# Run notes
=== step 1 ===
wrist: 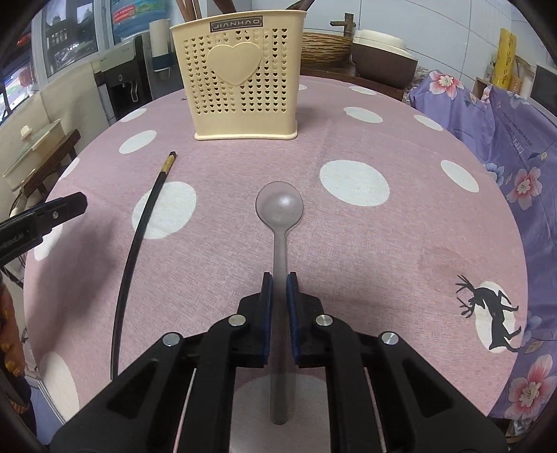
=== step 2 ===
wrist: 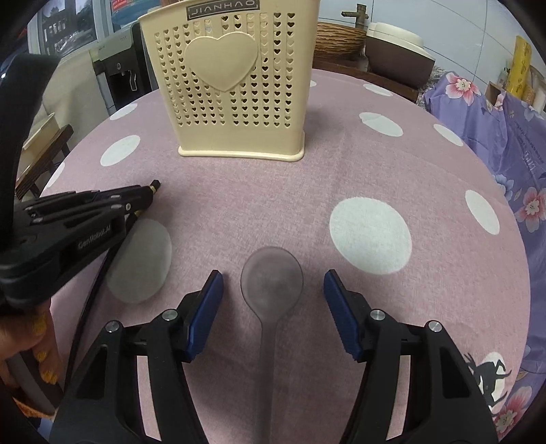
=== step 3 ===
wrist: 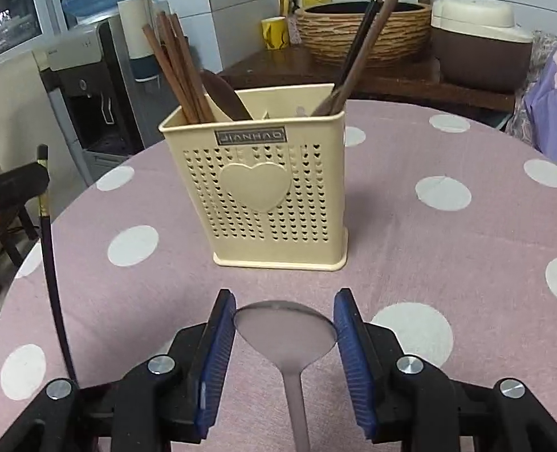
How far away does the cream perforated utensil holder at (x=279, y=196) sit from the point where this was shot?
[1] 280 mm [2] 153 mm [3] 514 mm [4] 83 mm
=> 1
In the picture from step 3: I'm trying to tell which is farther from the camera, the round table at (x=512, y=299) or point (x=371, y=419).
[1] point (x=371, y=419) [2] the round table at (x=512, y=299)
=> 2
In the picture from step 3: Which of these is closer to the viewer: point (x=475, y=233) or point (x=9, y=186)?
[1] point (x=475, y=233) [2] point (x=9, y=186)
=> 2
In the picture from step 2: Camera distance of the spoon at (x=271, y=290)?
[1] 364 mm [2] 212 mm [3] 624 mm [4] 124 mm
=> 4
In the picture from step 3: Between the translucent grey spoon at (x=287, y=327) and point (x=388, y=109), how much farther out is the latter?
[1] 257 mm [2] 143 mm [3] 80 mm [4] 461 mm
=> 4
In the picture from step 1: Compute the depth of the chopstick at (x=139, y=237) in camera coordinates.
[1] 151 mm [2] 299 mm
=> 1
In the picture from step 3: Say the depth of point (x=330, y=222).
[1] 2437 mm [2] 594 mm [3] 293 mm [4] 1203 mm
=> 3
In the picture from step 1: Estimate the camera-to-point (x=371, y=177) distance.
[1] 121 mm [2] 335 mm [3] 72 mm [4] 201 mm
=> 4
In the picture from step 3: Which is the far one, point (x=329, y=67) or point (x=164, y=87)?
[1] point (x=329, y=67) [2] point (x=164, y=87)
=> 2
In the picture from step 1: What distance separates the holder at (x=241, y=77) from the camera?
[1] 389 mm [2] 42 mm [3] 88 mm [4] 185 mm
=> 4
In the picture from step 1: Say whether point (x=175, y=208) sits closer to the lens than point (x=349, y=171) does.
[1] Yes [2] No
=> 1
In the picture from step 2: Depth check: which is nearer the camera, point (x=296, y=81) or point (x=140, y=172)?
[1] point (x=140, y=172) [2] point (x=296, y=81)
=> 2
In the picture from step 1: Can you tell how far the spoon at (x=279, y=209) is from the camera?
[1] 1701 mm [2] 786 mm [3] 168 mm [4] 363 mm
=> 3
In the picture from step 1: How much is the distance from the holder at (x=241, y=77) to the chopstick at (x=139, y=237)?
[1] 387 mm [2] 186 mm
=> 2
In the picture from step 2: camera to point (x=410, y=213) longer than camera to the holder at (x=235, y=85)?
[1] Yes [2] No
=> 1
